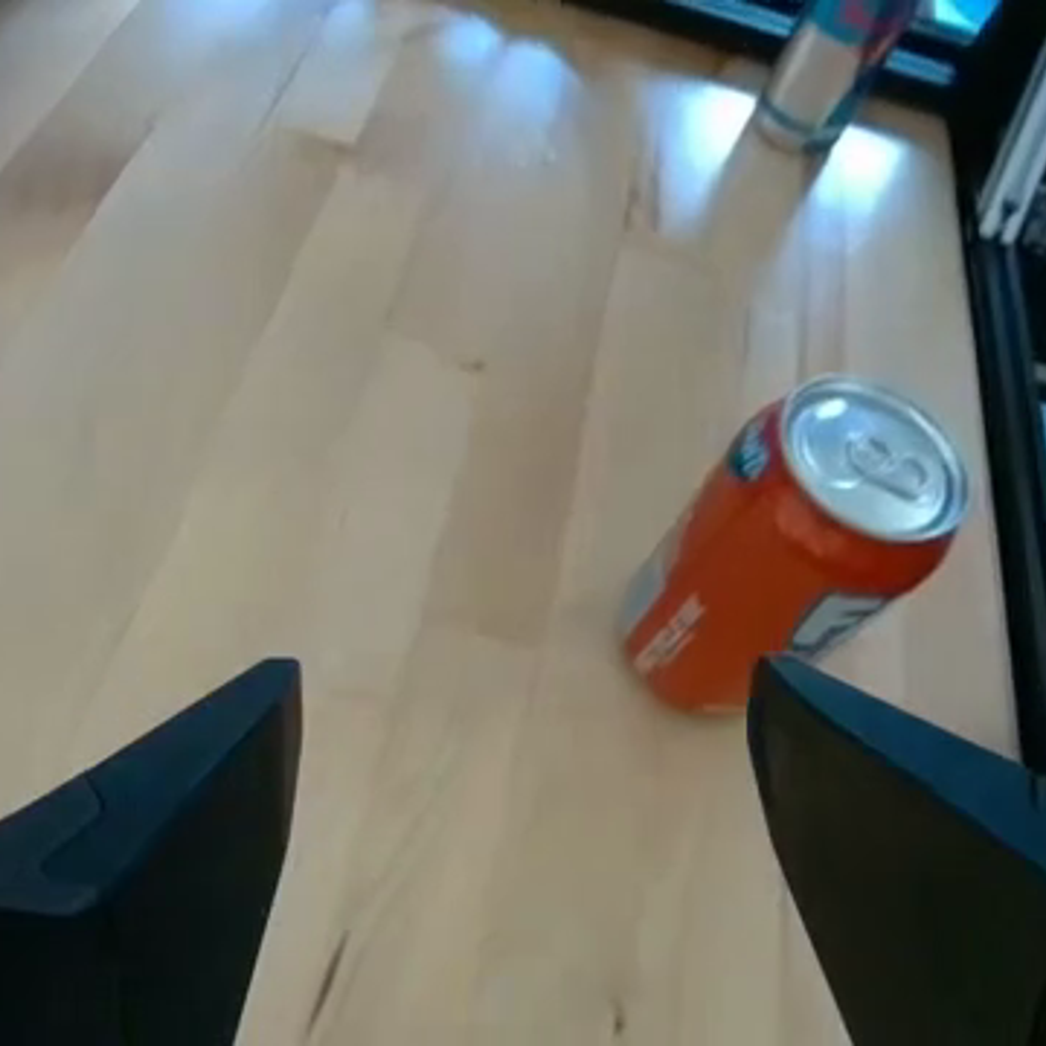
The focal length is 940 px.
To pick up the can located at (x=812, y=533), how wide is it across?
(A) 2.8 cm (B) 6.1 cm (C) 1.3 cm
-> (B) 6.1 cm
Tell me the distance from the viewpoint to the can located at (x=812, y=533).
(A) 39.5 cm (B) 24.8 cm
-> (B) 24.8 cm
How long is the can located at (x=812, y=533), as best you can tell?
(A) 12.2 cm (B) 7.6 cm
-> (A) 12.2 cm
